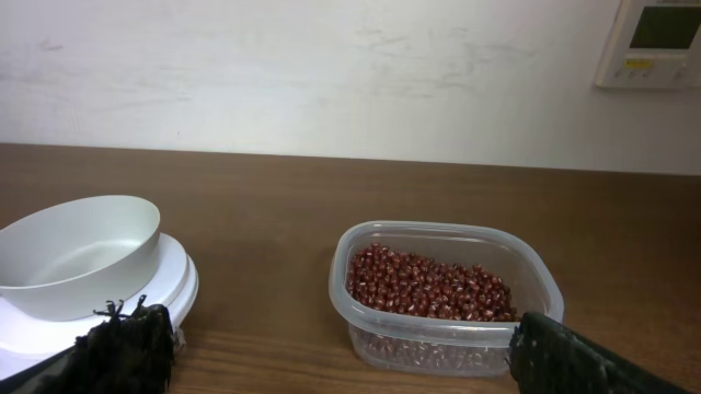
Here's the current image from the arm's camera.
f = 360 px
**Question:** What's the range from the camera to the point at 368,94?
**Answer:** Around 22.5 in.

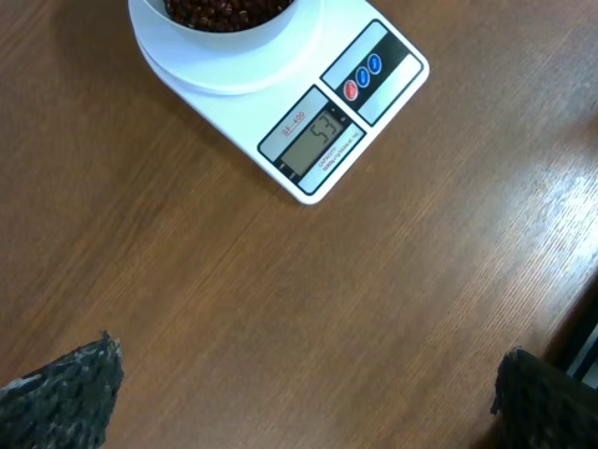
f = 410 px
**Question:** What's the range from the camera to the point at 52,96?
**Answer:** Around 13.0 in.

